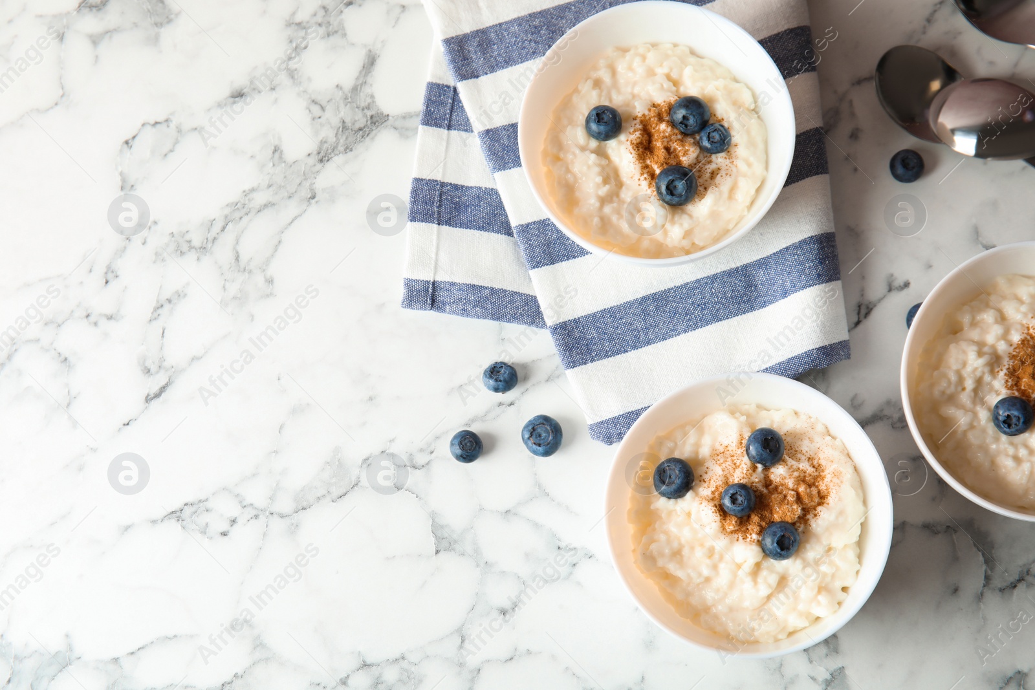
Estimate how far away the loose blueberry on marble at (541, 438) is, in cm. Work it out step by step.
Edges: (541, 414), (541, 457)
Physical span ≈ 2.2 cm
Apparent span = 457 - 414 = 43 px
Focal length ≈ 1780 px
Depth = focal length · physical span / apparent span = 1780 · 2.2 / 43 = 91.1 cm
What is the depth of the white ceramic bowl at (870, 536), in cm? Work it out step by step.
Edges: (605, 514), (892, 514)
Physical span ≈ 14.2 cm
Apparent span = 892 - 605 = 287 px
Depth = focal length · physical span / apparent span = 1780 · 14.2 / 287 = 88.1 cm
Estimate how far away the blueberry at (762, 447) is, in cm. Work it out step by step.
Edges: (765, 427), (765, 467)
Physical span ≈ 2.0 cm
Apparent span = 467 - 427 = 40 px
Depth = focal length · physical span / apparent span = 1780 · 2.0 / 40 = 89.0 cm
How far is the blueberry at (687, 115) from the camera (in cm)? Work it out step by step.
Edges: (669, 114), (710, 114)
Physical span ≈ 2.0 cm
Apparent span = 710 - 669 = 41 px
Depth = focal length · physical span / apparent span = 1780 · 2.0 / 41 = 86.8 cm
